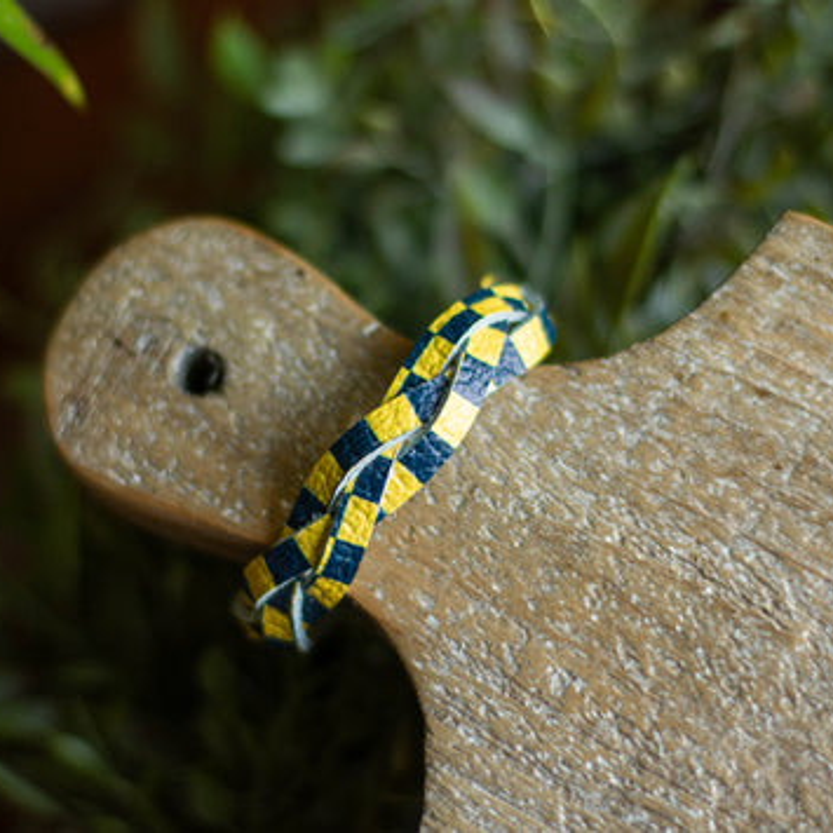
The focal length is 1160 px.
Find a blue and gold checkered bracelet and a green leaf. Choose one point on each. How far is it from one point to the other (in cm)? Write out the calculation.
Blue and gold checkered bracelet: pixel (393, 454), depth: about 16.7 cm
Green leaf: pixel (500, 120), depth: about 25.1 cm
Difference in the image plane: about 7.3 cm
Depth difference = 25.1 - 16.7 = 8.4 cm
Straight-line distance = sqrt(difference in the image plane^2 + depth difference^2) = sqrt(7.3^2 + 8.4^2) = 11.1 cm
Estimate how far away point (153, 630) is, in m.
0.256
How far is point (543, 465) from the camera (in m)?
0.174
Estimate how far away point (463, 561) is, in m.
0.171
